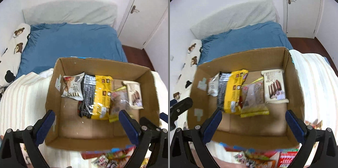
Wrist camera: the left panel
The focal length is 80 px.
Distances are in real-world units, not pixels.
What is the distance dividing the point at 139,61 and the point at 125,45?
18.60 inches

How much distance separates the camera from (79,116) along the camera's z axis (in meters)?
0.27

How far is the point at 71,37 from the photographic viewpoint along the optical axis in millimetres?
1094

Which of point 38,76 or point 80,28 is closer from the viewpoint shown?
point 38,76

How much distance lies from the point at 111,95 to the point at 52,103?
7.72 inches

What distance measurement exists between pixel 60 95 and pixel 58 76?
0.221ft

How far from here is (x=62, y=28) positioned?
115.8 cm

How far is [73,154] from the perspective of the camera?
215 mm

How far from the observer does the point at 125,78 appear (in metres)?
0.32

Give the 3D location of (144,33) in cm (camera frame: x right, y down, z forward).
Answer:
(124.7, -107.5, 115.1)

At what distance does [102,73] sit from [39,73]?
0.38 meters

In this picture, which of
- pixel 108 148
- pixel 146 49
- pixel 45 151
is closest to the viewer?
pixel 108 148

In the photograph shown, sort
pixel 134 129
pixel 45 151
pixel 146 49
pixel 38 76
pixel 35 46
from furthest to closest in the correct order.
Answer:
pixel 146 49, pixel 35 46, pixel 38 76, pixel 45 151, pixel 134 129

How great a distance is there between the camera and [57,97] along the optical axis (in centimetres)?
25.7

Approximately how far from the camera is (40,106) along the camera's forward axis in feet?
0.87

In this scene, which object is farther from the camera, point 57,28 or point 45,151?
point 57,28

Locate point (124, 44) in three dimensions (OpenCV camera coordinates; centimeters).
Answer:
(90.9, -89.5, 160.2)

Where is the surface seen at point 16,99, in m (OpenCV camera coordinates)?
(-0.288, 0.063, 0.268)

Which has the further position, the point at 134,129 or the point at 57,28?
the point at 57,28

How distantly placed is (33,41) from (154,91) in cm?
134.0

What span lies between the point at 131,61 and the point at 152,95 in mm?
1471

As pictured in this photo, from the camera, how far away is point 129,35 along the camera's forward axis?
132.2 centimetres

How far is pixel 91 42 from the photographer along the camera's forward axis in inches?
42.89
